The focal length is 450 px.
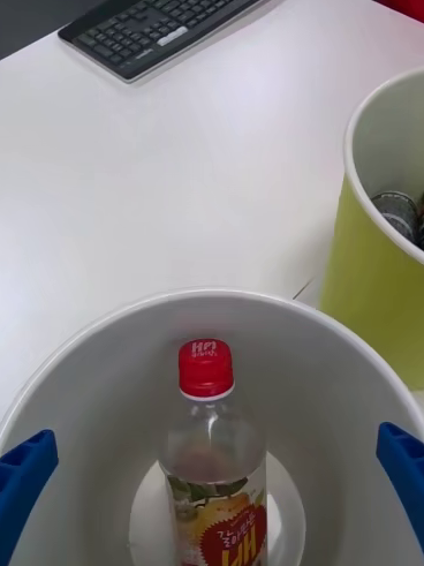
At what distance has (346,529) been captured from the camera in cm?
26.7

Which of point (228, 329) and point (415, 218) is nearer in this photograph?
point (228, 329)

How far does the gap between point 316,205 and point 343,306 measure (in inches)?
8.36

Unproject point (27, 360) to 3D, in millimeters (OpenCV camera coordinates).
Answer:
(-187, 79, 457)

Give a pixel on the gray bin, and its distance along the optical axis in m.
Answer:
(338, 391), 0.251 m

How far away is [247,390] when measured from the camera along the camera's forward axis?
315 millimetres

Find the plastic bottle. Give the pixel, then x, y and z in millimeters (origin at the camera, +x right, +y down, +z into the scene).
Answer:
(216,483), at (2, 121, 265)

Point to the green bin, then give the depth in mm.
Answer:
(391, 287), 298 mm

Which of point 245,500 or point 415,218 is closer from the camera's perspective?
point 245,500

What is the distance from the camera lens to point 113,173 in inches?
23.16

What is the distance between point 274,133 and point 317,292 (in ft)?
0.826

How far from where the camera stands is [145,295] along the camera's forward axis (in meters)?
0.494

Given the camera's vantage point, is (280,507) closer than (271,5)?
Yes

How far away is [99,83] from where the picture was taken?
2.253ft

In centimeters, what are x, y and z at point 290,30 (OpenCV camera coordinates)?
(12.8, -40.6, 75.1)

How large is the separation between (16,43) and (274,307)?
90.98 inches

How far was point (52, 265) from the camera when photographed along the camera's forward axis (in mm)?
517

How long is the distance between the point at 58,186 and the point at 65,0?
2145mm

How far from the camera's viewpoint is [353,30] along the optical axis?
0.749 m

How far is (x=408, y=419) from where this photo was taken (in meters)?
0.208
